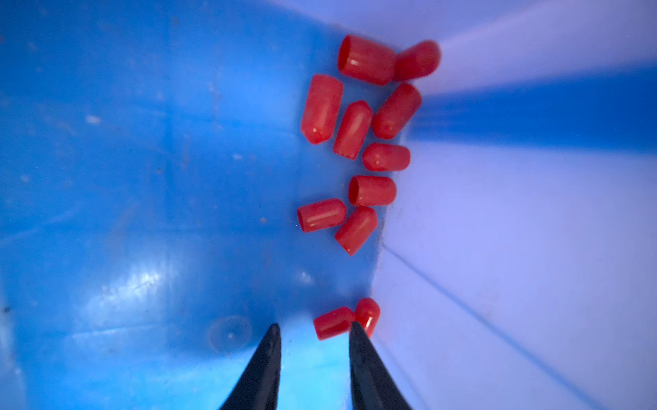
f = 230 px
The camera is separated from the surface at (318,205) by 3 in.
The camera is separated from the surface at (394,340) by 4 in.
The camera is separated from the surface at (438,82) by 3 in.
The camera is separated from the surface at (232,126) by 3 in.
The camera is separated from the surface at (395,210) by 4 in.
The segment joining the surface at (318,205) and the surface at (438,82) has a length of 2 in.
